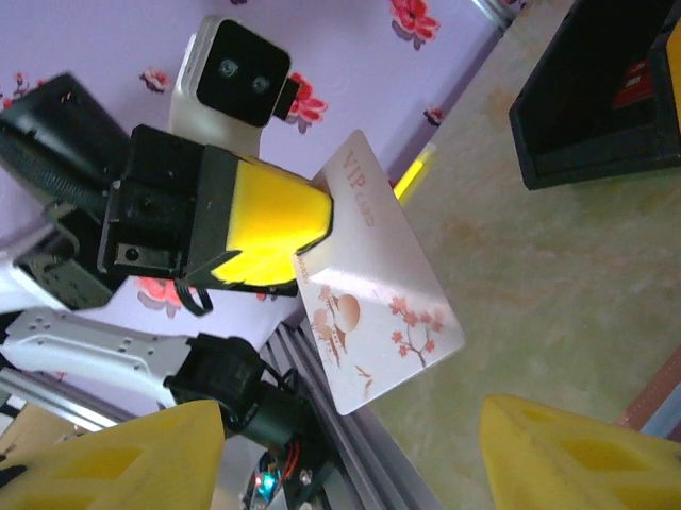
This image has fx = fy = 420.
I'd like the distance from the camera to the spot at (196,104). Use inches.
Answer: 7.7
how far away is the spot at (292,376) from the white card near (379,293)
Use inches.
Answer: 17.6
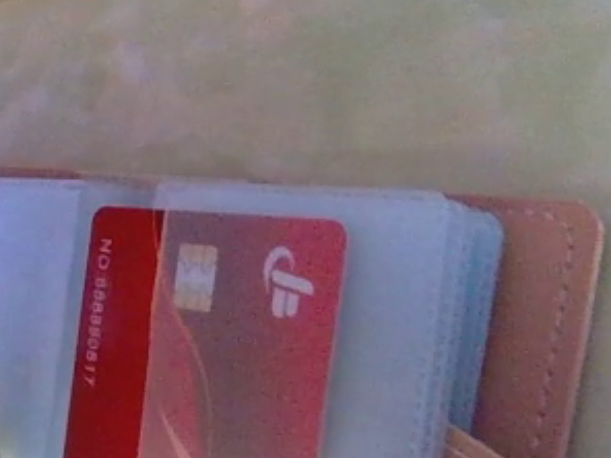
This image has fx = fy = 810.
I'd like the distance from the camera to the open card holder near (541,291). Use inches.
Answer: 4.6
how far away is the spot at (525,436) from the spot at (304,203)
Use inches.
Answer: 1.8
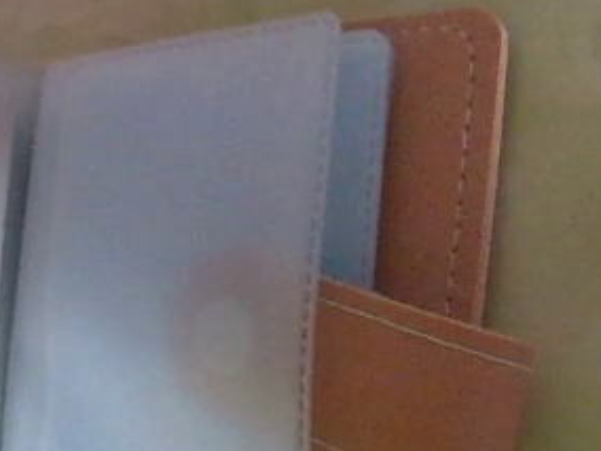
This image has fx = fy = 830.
I'd like the distance from the camera to the brown strap near (415,413). Use inches.
Answer: 3.7
how far away is the brown strap near (415,413) from the card holder near (178,327)
Use inches.
Answer: 1.3
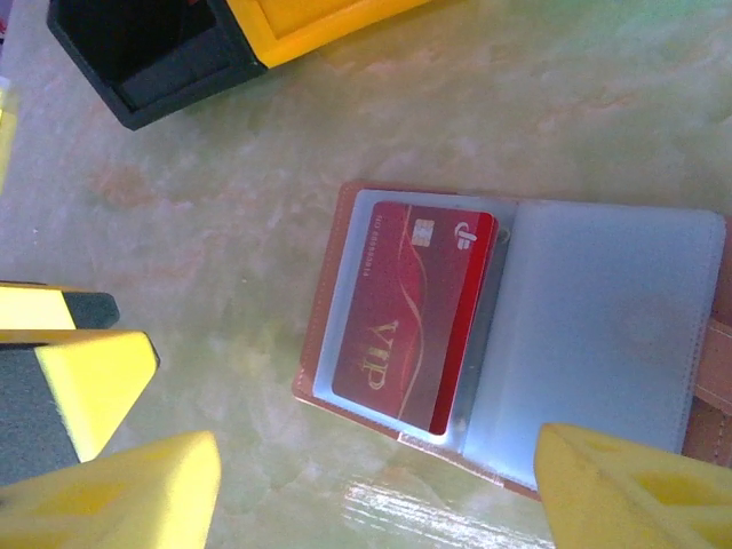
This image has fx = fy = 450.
I'd like the distance from the camera to the spot at (95,196). Use inches.
Answer: 13.7
how far away is the red card near (418,310) from the spot at (138,143)
Use inches.
Answer: 10.5
